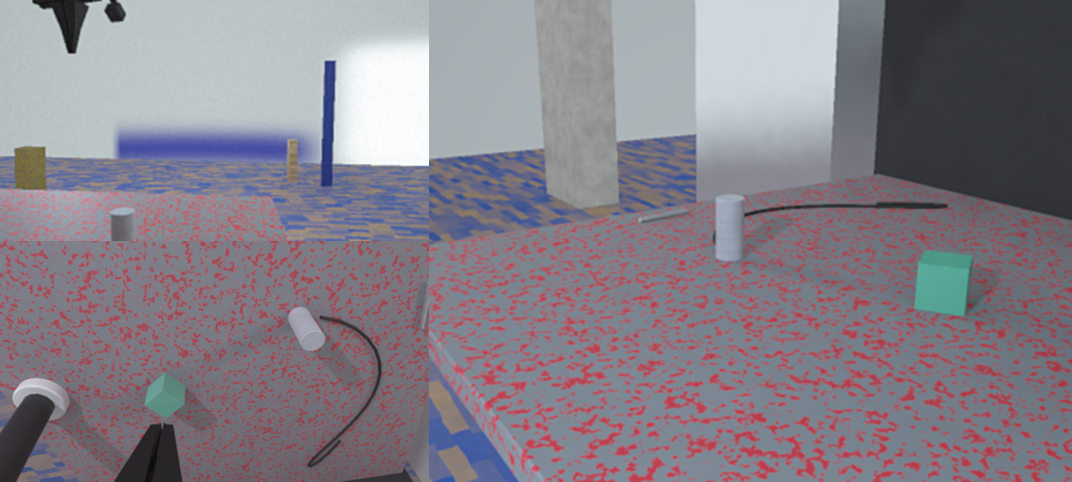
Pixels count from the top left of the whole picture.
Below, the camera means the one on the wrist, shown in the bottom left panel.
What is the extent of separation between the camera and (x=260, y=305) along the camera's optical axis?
1.471ft

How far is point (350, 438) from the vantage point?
654mm

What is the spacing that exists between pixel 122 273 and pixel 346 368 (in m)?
0.411

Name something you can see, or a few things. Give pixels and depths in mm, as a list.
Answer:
- cube [166,396]: 488 mm
- cylinder [306,329]: 403 mm

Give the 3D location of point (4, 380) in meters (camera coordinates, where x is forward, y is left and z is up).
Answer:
(0.514, 0.371, -0.034)

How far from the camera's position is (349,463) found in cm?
70.9

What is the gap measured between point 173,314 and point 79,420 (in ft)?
1.018

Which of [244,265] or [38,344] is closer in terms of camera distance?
[244,265]

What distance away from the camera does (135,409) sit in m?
0.570

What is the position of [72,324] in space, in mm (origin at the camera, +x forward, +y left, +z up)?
(455, 222, 57)

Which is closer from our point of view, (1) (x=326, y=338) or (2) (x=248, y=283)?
(2) (x=248, y=283)

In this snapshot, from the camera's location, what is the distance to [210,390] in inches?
21.63

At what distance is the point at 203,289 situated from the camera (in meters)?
0.430

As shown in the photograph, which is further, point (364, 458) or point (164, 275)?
point (364, 458)

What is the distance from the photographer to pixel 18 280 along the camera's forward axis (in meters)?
0.410

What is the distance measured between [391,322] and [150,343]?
1.308ft

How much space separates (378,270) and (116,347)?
41.9 cm

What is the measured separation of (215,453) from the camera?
665 mm
